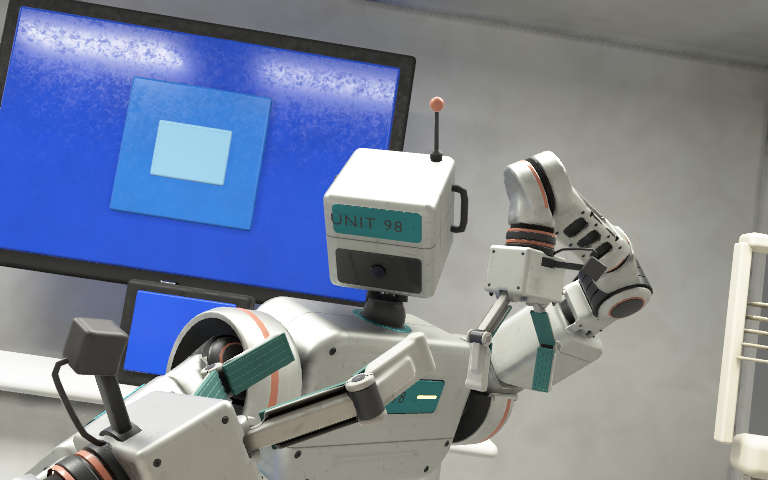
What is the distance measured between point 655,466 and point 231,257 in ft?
10.891

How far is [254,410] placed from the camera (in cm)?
89.4

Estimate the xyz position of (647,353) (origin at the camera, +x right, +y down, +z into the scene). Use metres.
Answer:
(1.894, 0.816, 5.239)

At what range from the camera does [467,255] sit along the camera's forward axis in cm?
522.0

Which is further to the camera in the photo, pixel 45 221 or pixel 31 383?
pixel 45 221

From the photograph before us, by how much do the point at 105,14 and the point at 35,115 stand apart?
29.16 inches

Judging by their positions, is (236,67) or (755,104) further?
(755,104)

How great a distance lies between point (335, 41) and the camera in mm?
5290

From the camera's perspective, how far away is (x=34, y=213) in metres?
4.278

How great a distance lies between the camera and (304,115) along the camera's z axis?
441.8cm

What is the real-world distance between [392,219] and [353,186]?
83mm

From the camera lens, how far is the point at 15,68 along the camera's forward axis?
4.339 meters

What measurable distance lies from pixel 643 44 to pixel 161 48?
3.412 metres

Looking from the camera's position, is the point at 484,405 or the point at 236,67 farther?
the point at 236,67

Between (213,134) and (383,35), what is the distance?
164.5 cm

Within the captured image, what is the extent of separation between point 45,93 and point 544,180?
416.0 cm

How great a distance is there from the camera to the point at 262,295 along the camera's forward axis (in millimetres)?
4342

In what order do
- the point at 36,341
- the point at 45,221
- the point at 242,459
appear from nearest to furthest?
the point at 242,459 → the point at 45,221 → the point at 36,341

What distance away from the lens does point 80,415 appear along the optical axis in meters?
2.841

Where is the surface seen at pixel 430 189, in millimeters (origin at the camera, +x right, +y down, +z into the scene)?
(68, -74, 1067)

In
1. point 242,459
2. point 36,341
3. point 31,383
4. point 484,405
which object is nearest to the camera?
point 242,459

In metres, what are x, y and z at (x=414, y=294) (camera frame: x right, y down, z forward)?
(0.047, 0.083, 1.113)

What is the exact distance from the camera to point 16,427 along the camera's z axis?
9.258ft
